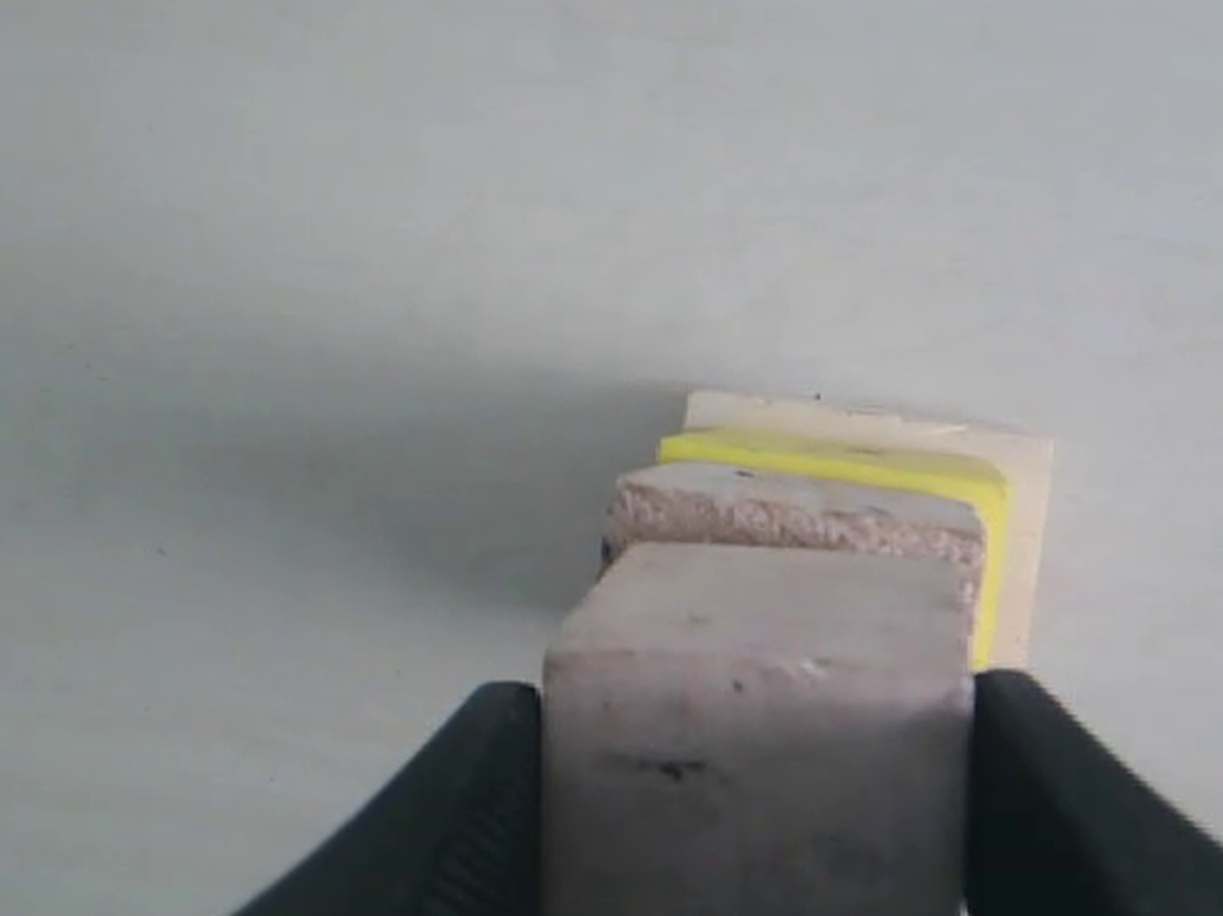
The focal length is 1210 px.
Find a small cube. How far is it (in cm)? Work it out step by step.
Location: (760, 706)
Opposite edges: (547, 791), (961, 812)
Size in pixels = √((961 − 547)² + (812 − 791)²) = 415 px
Real size ≈ 3.7 cm
Distance = focal length × real size / size in pixels = 1210 × 3.7 / 415 = 10.8 cm
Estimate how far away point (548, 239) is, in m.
0.360
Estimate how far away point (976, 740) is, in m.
0.107
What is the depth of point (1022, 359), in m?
0.333
